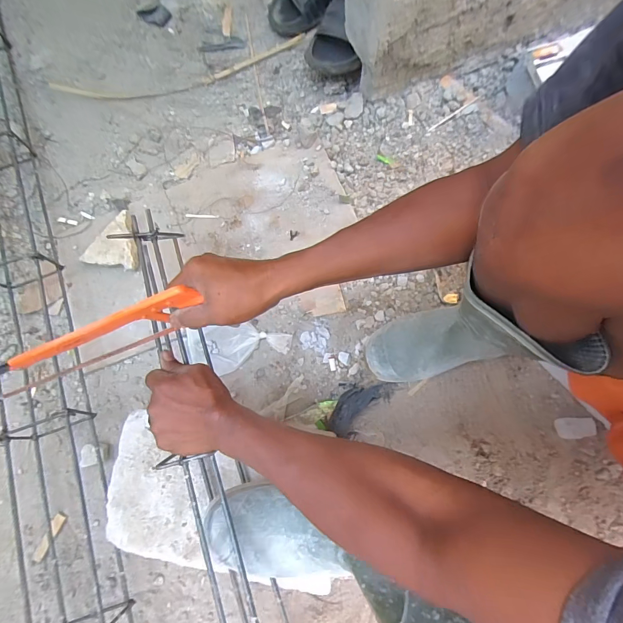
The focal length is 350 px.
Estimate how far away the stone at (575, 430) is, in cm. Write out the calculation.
Endpoints: (554, 428), (597, 428)
Real size ≈ 6.2 cm
Size in pixels = 597 - 554 = 43 px
Distance from the camera = focal length · real size / size in pixels = 350 · 6.2 / 43 = 50.5 cm
